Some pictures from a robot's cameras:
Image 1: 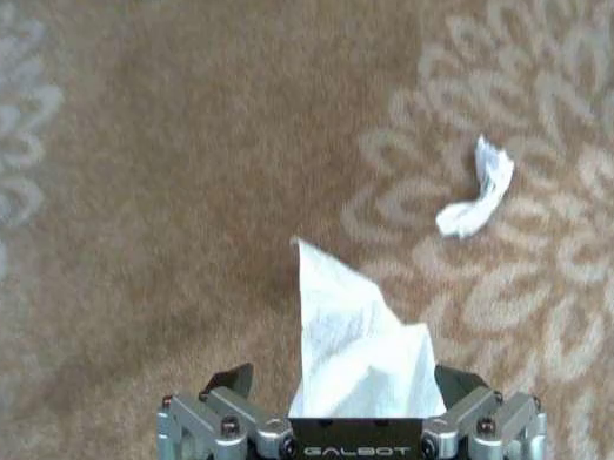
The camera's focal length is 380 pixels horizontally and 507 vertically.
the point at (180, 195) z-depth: 36.6 cm
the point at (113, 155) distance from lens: 39.6 cm
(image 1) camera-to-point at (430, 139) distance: 33.8 cm
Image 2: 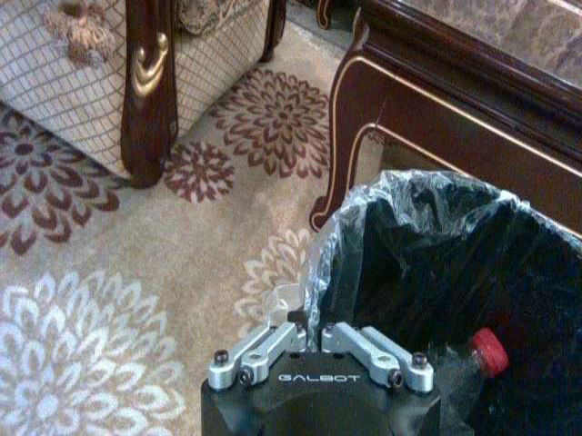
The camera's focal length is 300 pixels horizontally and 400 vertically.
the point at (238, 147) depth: 101.4 cm
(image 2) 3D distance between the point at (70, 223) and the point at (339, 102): 68.7 cm
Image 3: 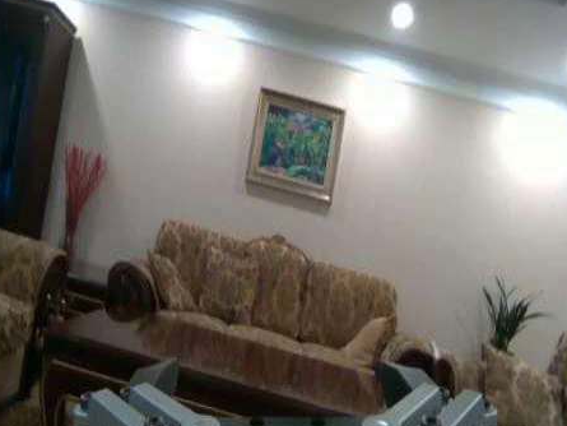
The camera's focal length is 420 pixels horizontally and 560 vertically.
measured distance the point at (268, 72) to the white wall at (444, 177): 173.2 cm
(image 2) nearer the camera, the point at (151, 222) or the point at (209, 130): the point at (151, 222)
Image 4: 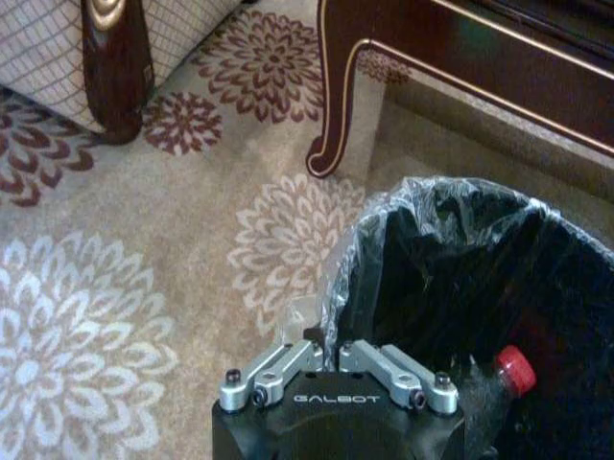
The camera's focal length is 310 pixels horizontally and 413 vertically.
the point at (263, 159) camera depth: 86.4 cm
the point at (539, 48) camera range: 56.1 cm
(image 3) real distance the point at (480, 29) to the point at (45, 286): 336.3 cm
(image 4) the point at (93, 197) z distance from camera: 69.6 cm
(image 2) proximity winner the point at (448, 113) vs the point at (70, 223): the point at (448, 113)
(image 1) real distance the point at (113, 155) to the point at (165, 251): 11.0 cm
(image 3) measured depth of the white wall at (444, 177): 378.5 cm
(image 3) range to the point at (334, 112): 378.9 cm
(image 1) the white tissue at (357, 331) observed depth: 27.9 cm
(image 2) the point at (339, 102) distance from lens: 68.0 cm
